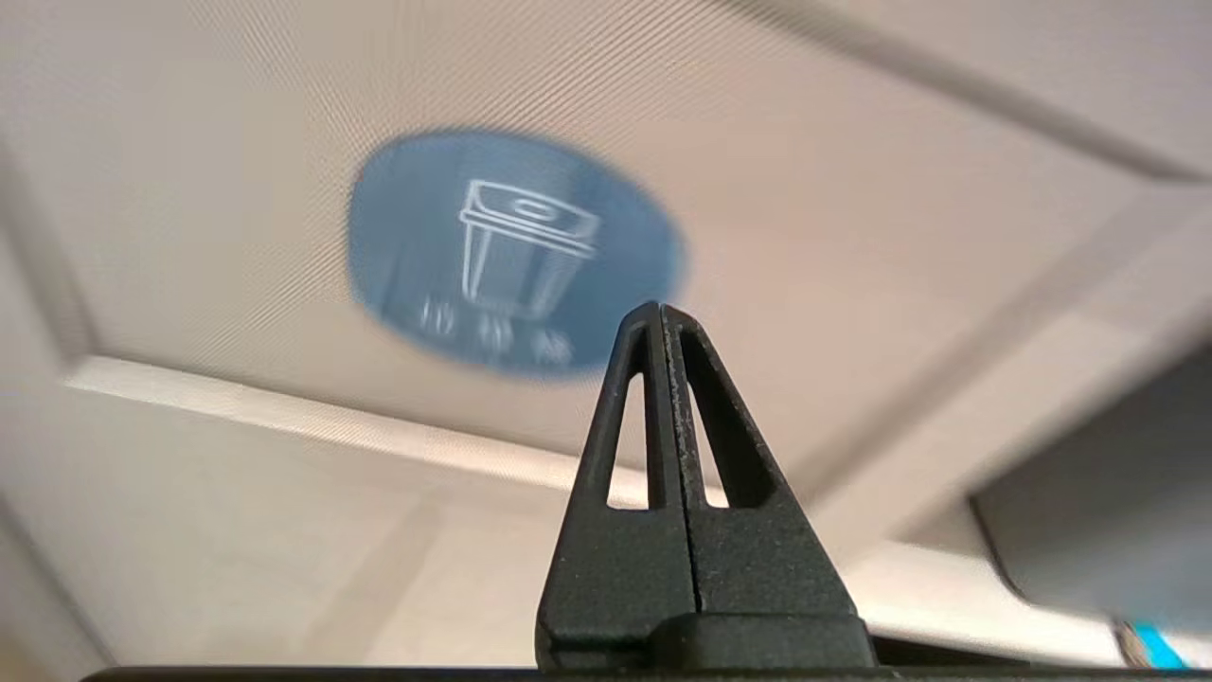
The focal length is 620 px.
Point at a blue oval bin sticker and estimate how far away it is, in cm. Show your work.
Location: (511, 242)
Edge pixels: (349, 213), (673, 292)
Size in pixels = sqrt((673 - 349)**2 + (292 - 213)**2) = 333 px
Real size ~ 9.5 cm
Depth = focal length * real size / size in pixels = 620 * 9.5 / 333 = 17.7 cm
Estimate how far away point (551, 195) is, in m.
0.164
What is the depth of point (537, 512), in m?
0.274
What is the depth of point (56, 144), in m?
0.152
